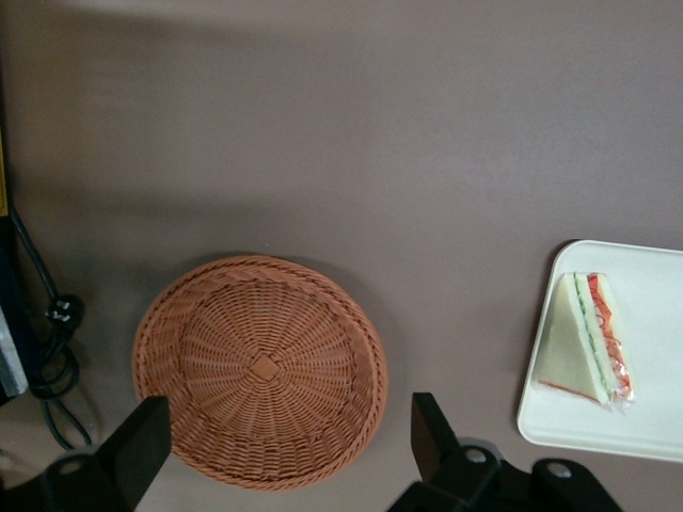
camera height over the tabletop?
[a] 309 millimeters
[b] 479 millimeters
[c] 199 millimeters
b
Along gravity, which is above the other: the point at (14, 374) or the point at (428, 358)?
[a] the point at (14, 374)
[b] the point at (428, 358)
a
